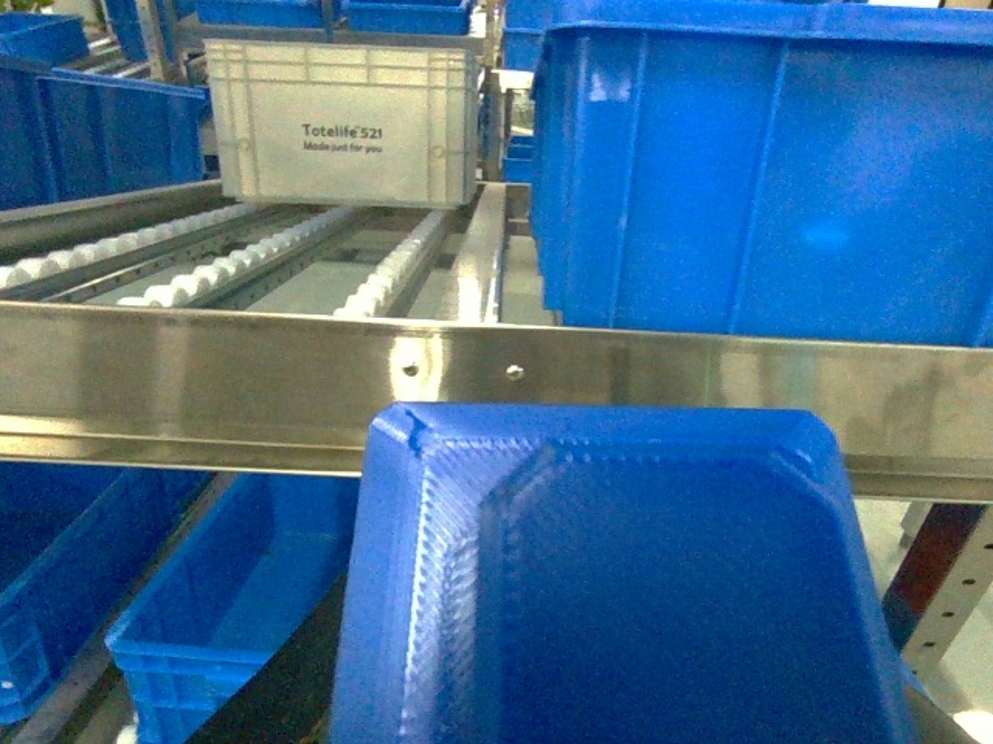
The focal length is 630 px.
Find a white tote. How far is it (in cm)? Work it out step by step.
Location: (345, 123)
Endpoints: (215, 119), (475, 129)
Size in the image = √((475 - 215)² + (129 - 119)²) = 260 px
True size ≈ 37.5 cm
Distance from the camera = focal length × true size / size in the image = 630 × 37.5 / 260 = 90.9 cm
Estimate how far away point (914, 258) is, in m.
0.326
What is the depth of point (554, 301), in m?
0.362
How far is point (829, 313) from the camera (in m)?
0.341
